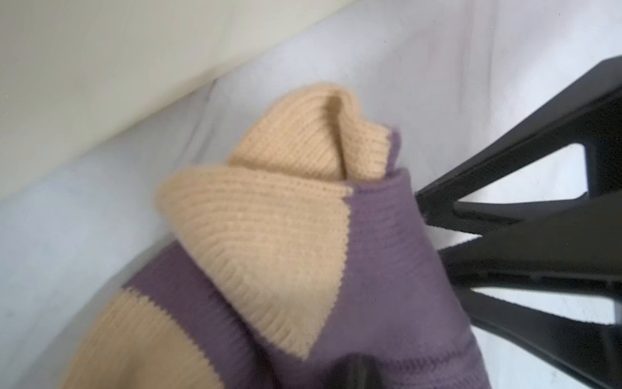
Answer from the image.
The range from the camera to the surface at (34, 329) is 3.5 inches.
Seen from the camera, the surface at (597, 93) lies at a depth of 3.5 inches.
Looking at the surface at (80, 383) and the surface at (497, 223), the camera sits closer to the surface at (80, 383).
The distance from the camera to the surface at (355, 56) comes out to 5.7 inches.
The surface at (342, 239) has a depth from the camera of 3.0 inches.
